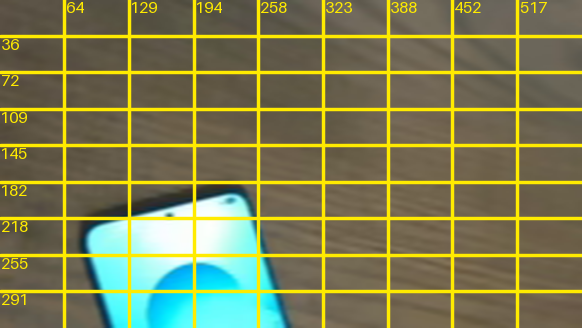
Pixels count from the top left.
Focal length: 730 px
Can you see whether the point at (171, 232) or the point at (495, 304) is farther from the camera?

That would be the point at (495, 304).

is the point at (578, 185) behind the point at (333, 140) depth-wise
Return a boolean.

True

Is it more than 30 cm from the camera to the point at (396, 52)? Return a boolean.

True

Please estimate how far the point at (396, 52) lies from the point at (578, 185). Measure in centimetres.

They're about 15 cm apart.

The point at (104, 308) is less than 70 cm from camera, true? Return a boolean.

True

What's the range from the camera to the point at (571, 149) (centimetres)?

About 45 cm from the camera.

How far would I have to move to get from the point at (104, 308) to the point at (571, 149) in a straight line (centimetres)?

My estimate is 30 cm.

